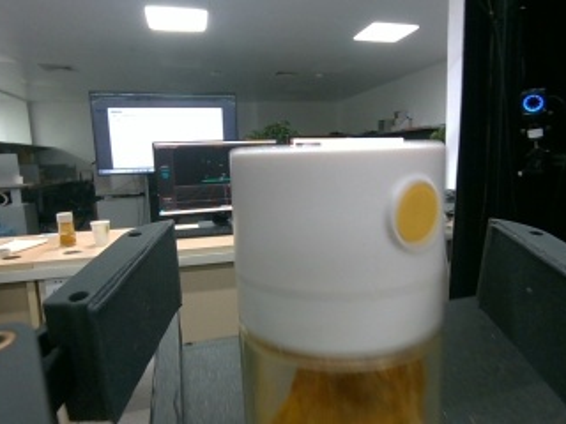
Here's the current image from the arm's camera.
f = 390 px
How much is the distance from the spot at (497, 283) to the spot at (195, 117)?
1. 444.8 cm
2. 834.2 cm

1.

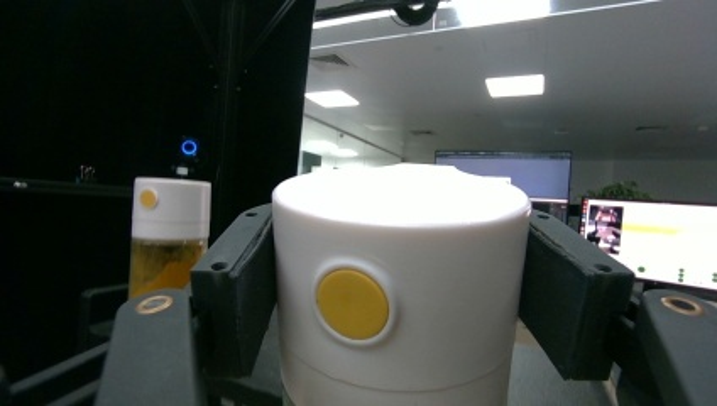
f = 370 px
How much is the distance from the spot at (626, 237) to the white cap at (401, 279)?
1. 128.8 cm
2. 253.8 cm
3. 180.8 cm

3.

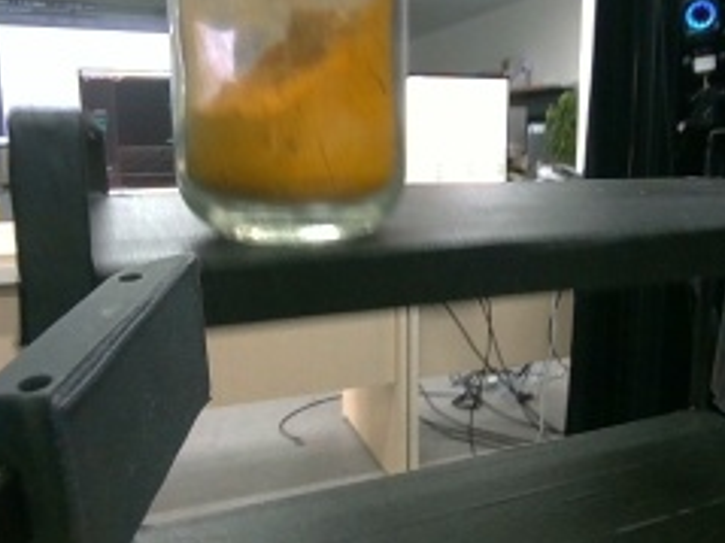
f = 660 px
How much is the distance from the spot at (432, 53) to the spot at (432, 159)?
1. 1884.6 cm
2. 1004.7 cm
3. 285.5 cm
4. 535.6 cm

4.

